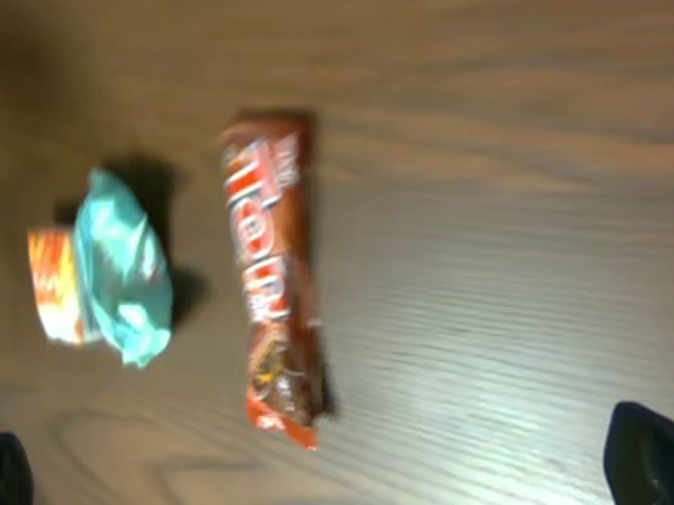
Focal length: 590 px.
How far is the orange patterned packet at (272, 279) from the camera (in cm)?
32.3
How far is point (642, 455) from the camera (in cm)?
8.5
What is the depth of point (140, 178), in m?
0.375
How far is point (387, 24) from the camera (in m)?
0.277
